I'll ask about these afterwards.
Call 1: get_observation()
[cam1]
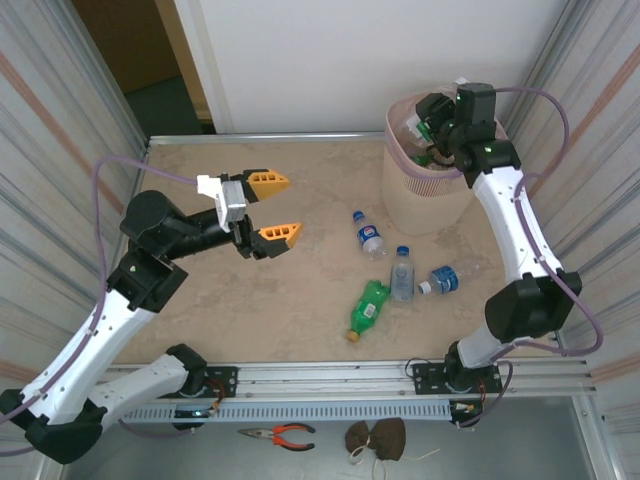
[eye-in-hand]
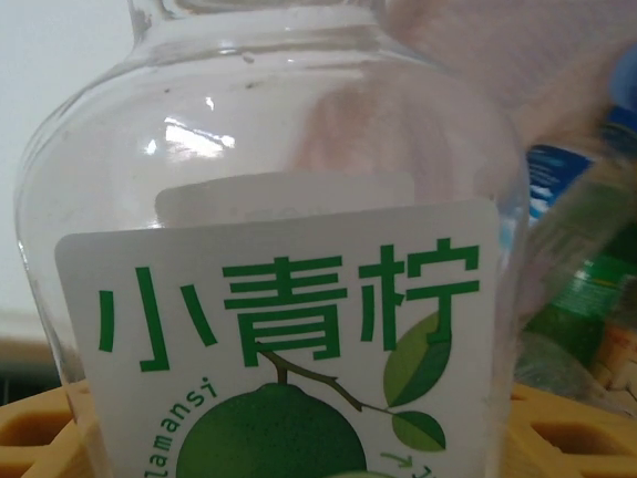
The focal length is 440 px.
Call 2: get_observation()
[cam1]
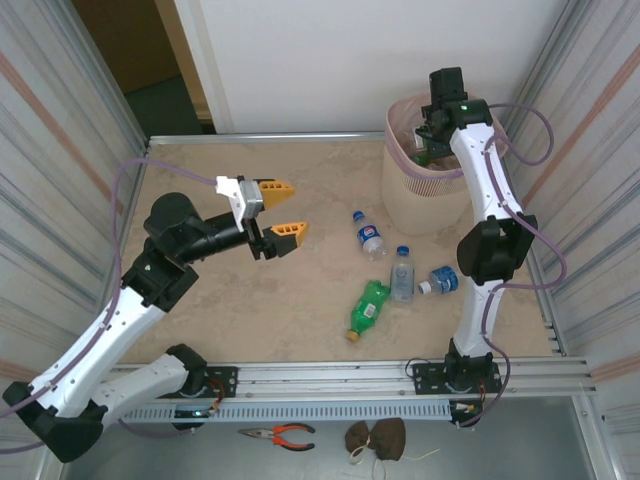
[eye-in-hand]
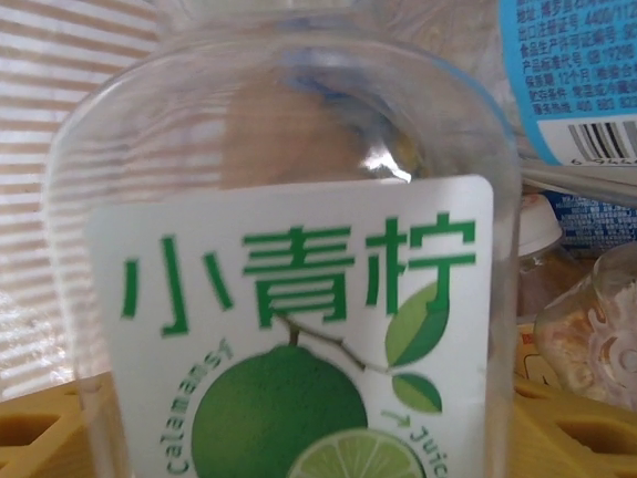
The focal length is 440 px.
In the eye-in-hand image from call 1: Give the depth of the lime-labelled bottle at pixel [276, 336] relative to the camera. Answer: approximately 2.3 in
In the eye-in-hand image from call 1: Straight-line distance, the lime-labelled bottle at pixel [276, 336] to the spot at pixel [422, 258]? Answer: approximately 0.9 in
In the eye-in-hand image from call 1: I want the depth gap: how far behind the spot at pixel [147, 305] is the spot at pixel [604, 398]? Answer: approximately 6.7 in
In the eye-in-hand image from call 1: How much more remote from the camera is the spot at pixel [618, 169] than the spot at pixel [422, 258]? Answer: approximately 6.8 in
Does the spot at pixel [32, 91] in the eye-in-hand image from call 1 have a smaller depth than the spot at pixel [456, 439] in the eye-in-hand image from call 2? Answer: no
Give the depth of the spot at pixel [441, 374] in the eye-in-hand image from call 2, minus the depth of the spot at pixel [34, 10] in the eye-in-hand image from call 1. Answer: -10.7 in
